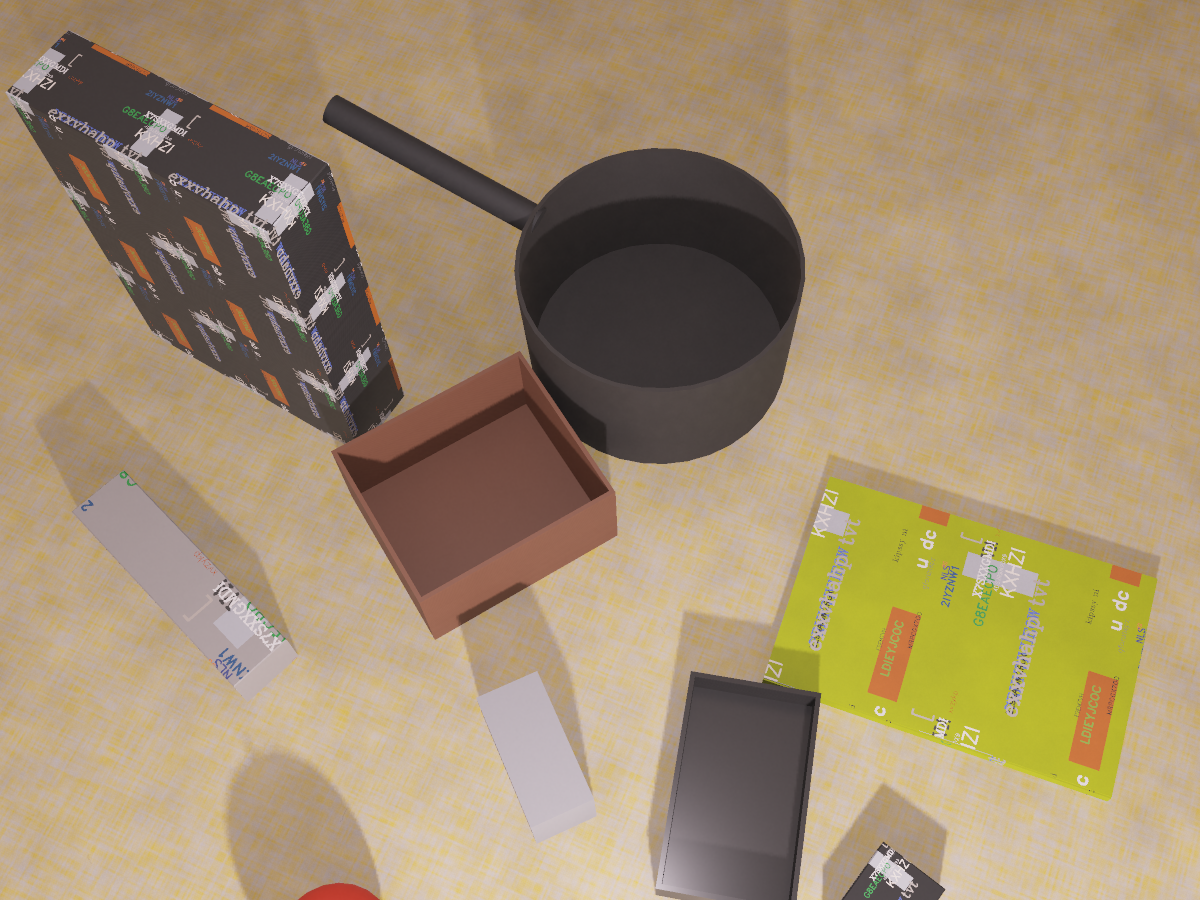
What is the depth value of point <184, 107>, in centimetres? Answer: 82.2 cm
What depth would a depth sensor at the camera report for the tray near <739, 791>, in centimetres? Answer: 91.1 cm
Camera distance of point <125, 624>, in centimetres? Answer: 97.8 cm
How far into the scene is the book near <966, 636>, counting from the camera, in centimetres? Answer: 94.6 cm
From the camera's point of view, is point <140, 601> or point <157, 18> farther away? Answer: Point <157, 18>
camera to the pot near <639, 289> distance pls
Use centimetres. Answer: 108.3 cm
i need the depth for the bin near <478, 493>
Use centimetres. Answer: 101.1 cm
